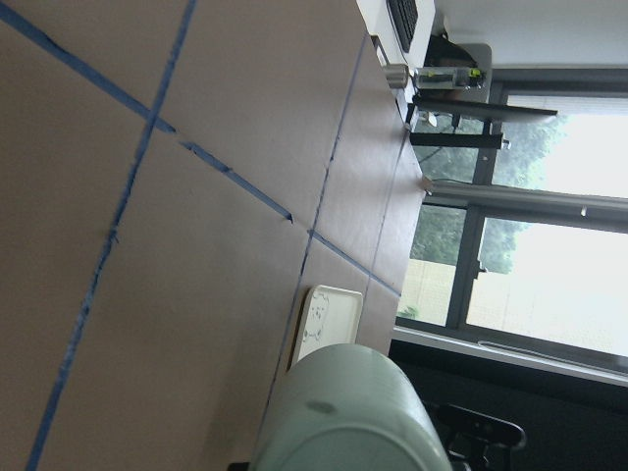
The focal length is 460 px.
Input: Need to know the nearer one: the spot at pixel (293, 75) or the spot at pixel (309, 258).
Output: the spot at pixel (293, 75)
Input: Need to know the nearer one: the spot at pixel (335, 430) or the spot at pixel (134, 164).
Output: the spot at pixel (335, 430)
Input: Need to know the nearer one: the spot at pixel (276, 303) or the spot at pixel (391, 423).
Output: the spot at pixel (391, 423)
